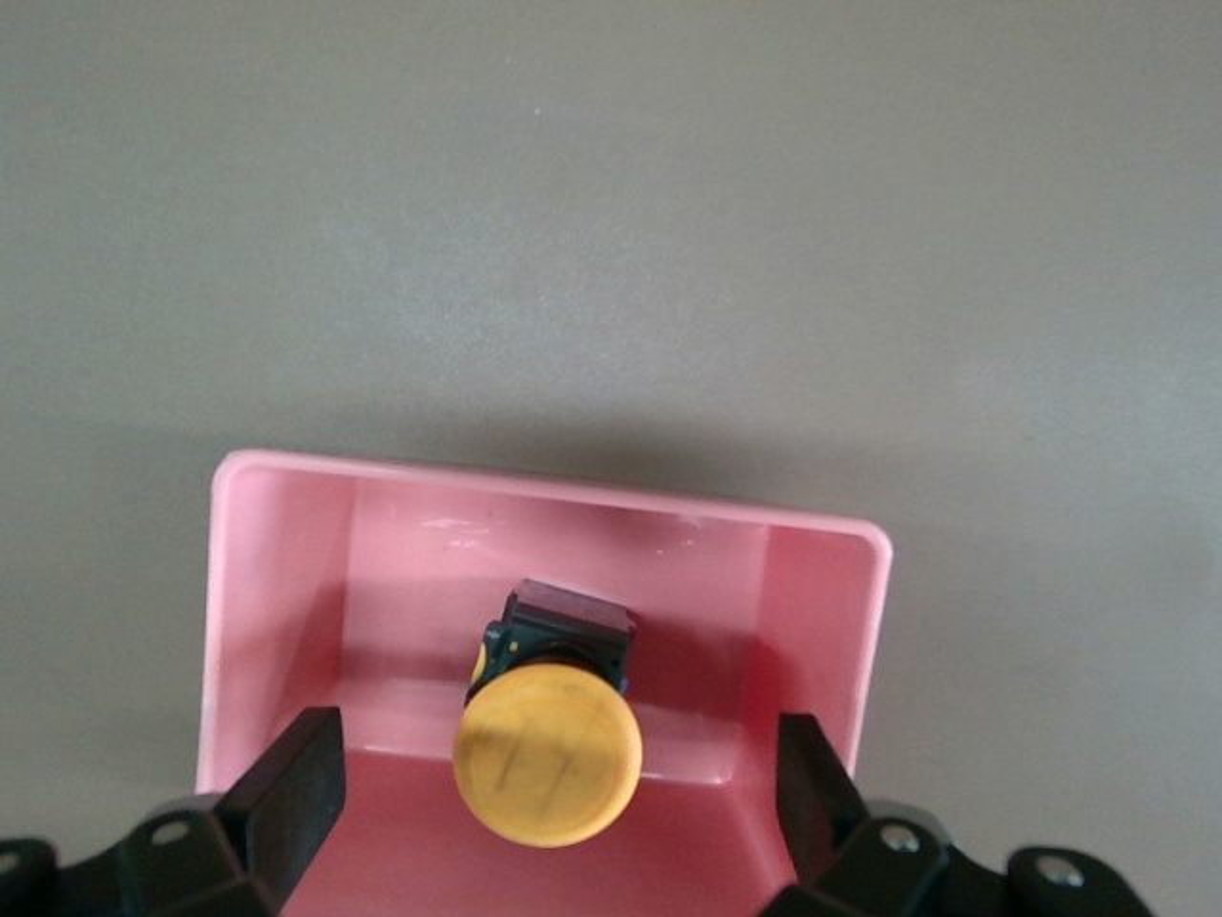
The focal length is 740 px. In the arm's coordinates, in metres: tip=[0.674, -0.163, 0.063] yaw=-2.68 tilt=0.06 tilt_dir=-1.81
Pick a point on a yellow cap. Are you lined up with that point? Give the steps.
Yellow cap: at (548, 763)
Spot straight below the gripper: (567, 730)
Gap right in the image ≈ -0.004 m
Gap up in the image ≈ 0.000 m
Image right, in the arm's axes = (cos(yaw), sin(yaw)) = (cos(-2.68), sin(-2.68)) = (-0.895, -0.445)
Image up, in the arm's axes = (-sin(yaw), cos(yaw)) = (0.445, -0.895)
Move = gap right × image right + gap up × image up = -0.004 × (-0.895, -0.445) + 0.000 × (0.445, -0.895) = (0.004, 0.002) m
New position = tip + move = (0.674, -0.163) + (0.004, 0.002) = (0.678, -0.161) m
Length of the move = √(0.004² + 0.002²) = 0.004 m
Lined up (within 0.02 m)? 0.004 < 0.02, so yes
